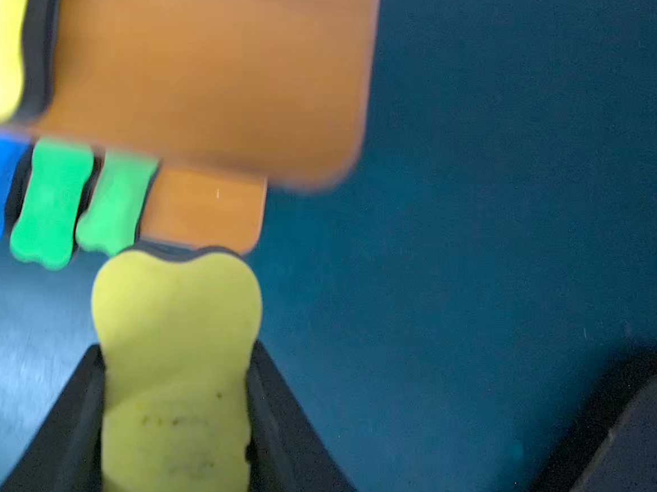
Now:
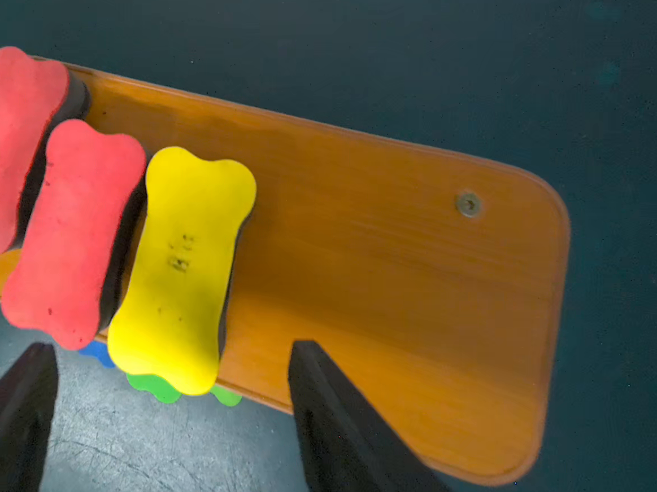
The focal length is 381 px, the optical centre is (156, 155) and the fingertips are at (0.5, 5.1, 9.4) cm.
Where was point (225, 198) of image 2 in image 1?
out of view
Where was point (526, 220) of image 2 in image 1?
out of view
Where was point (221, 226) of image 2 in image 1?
out of view
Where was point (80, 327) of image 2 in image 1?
out of view
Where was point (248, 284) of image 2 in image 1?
[76, 32]
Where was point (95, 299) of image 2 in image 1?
out of view
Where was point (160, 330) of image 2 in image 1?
out of view
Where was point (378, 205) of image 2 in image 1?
out of view
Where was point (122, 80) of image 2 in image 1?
out of view
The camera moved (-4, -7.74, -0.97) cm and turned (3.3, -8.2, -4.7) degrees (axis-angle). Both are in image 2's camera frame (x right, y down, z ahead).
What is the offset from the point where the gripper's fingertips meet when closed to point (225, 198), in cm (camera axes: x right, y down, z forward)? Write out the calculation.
Same point in image 1: out of view, so can't triangulate
Estimated depth ≈ 12.8 cm
Right of the camera = (x - centre x) × depth / focal length = (225 - 156) × 12.8 / 381 = 2.3 cm
Down from the camera = (y - centre y) × depth / focal length = (198 - 155) × 12.8 / 381 = 1.4 cm
Offset = (right, down, depth) - fingertips = (2.3, 1.4, 12.8) - (0.5, 5.1, 9.4) = (1.8, -3.7, 3.4) cm
Is that point where the fingertips would close? no
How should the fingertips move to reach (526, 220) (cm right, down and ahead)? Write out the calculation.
Same point in image 1: out of view, so can't triangulate
Estimated depth ≈ 13.0 cm
Right of the camera = (x - centre x) × depth / focal length = (526 - 156) × 13.0 / 381 = 12.6 cm
Down from the camera = (y - centre y) × depth / focal length = (220 - 155) × 13.0 / 381 = 2.2 cm
Offset = (right, down, depth) - fingertips = (12.6, 2.2, 13.0) - (0.5, 5.1, 9.4) = (12.1, -2.9, 3.6) cm
Is that point where the fingertips would close? no
